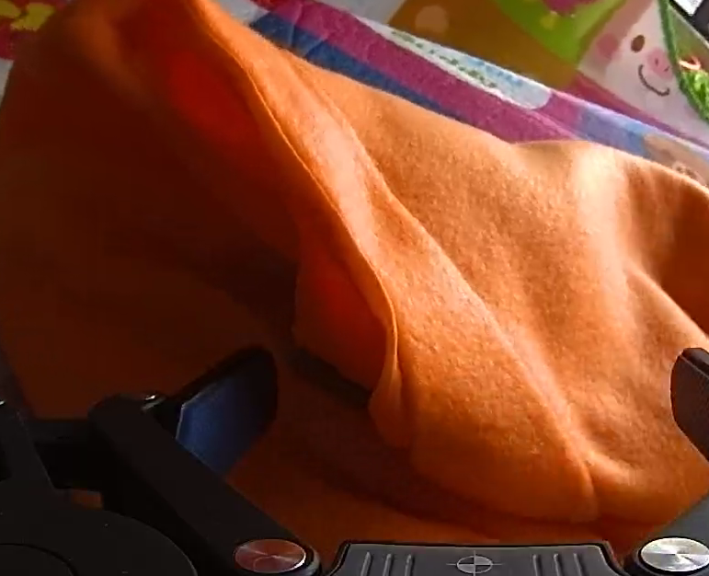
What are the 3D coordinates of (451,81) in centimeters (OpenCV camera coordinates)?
(5.6, -12.3, 39.5)

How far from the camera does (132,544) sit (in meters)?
0.07

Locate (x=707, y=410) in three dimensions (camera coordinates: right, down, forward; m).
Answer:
(0.065, 0.025, 0.115)

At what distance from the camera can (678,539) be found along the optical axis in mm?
64

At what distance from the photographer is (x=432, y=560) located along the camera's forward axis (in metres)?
0.07

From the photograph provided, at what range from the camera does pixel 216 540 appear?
0.233 ft

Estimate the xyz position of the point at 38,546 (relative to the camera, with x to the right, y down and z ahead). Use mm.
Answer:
(-36, 29, 66)

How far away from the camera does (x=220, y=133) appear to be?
0.12 metres

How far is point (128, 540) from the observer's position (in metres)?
0.07

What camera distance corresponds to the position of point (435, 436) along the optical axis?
11.9 centimetres

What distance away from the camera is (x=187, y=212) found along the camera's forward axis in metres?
0.13

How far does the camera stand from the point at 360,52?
37.6 cm
